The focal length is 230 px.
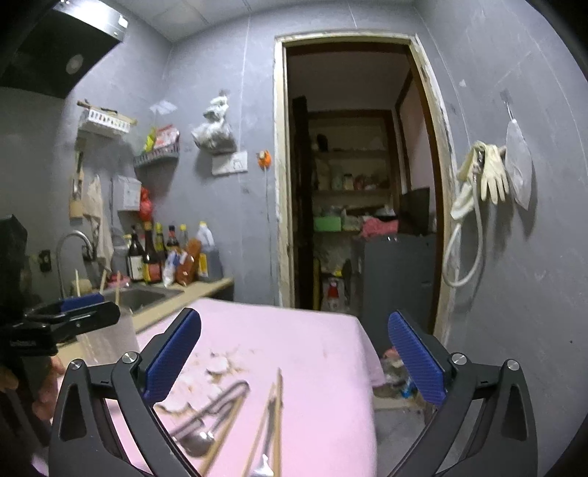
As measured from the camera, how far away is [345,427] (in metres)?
0.197

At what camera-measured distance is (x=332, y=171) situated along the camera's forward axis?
6.885ft

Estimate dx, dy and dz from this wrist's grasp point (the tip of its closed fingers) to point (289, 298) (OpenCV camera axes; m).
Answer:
(-0.010, 0.191, 0.810)

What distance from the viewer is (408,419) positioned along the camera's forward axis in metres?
0.782

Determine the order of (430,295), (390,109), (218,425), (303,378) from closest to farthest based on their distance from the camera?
(218,425) → (303,378) → (430,295) → (390,109)

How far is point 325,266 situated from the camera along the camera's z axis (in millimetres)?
2160

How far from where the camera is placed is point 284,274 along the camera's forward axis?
0.927 meters

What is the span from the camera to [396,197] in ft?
6.200

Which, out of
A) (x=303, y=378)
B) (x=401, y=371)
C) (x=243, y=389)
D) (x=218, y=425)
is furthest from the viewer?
(x=401, y=371)

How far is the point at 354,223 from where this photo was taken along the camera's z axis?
2.010 meters

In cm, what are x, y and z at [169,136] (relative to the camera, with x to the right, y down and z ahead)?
(-59.5, -53.1, 89.9)

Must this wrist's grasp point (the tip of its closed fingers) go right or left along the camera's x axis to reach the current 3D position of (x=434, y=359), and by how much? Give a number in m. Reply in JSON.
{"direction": "right", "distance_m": 0.052}

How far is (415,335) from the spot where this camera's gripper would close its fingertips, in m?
0.071

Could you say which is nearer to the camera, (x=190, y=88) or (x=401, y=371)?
(x=190, y=88)

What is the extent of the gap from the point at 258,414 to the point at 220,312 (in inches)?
14.90

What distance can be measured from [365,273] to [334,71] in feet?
5.428

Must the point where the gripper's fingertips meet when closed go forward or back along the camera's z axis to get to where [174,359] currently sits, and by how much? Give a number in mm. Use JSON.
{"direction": "back", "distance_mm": 53}

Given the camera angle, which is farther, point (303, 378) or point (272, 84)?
point (272, 84)

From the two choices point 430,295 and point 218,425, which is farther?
point 430,295

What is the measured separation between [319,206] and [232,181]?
1.328 m

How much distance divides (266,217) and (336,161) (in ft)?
4.858

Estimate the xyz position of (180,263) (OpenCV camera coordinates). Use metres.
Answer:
(-0.459, 0.077, 0.853)

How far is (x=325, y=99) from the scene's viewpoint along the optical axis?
74.10 inches

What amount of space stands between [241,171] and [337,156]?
1.436 m

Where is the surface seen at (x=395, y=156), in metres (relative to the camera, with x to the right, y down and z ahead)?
(0.966, -0.826, 1.836)

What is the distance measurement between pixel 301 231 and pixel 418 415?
59.36 inches

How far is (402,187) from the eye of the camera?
1.833 metres
